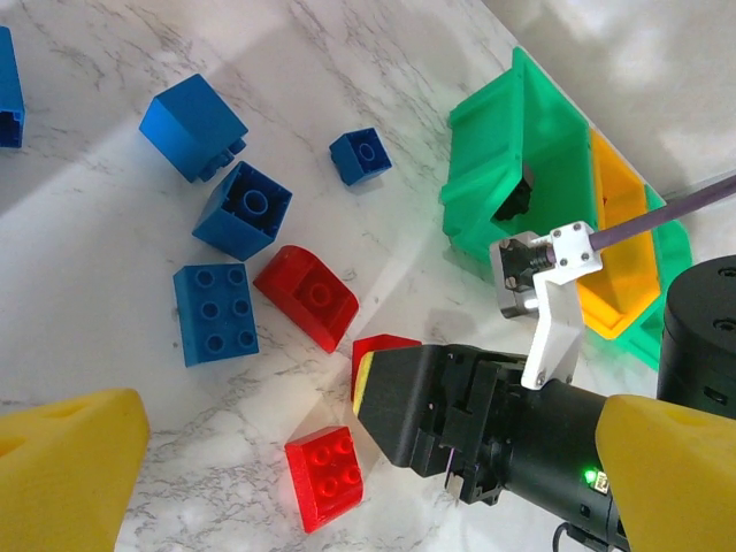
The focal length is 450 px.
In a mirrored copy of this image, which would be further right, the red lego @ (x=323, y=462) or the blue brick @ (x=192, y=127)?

The blue brick.

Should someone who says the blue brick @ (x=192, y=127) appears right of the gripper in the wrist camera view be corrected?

Yes.

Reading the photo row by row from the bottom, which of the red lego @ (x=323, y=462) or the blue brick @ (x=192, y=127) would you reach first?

The red lego.

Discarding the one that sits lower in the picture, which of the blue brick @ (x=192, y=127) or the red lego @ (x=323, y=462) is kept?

The blue brick.

